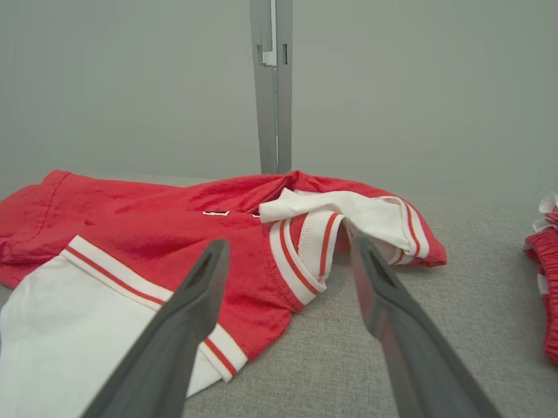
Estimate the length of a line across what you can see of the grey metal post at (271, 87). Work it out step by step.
True span ≈ 7.4 cm
Endpoints: (255, 87), (292, 87)
Span in pixels = 292 - 255 = 37 px
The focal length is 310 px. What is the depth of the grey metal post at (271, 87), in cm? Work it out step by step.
Depth = focal length × true span / span in pixels = 310 × 7.4 / 37 = 62.0 cm
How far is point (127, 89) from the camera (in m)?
0.67
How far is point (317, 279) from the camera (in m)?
0.21
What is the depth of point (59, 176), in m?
0.33
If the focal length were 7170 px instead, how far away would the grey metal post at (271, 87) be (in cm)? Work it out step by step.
Depth = focal length × true span / span in pixels = 7170 × 7.4 / 37 = 1434.0 cm
